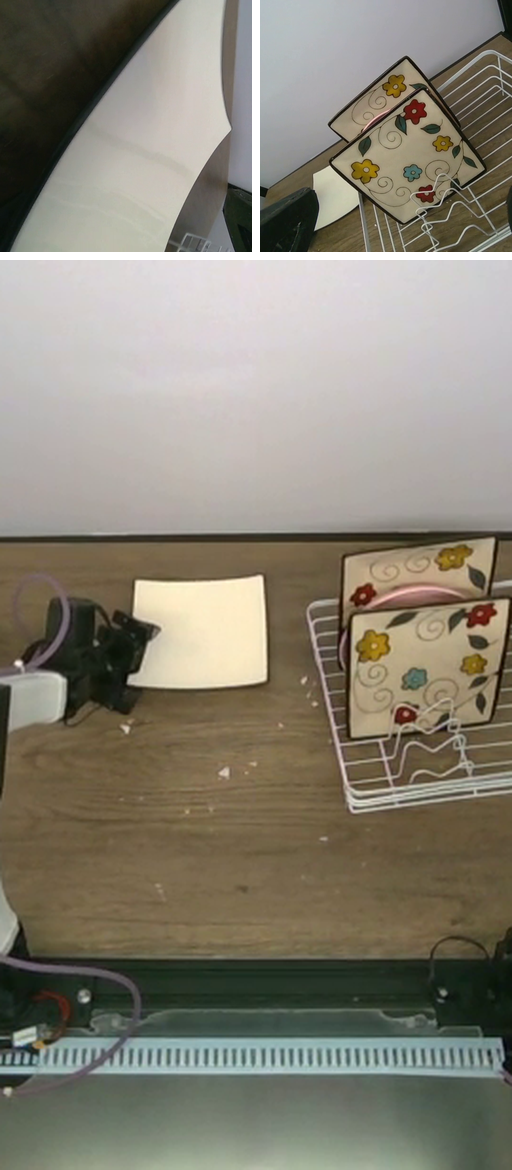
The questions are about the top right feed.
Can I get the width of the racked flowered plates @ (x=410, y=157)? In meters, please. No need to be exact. about 0.21 meters
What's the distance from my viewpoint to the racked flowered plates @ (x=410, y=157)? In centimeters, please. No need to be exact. about 37 centimeters
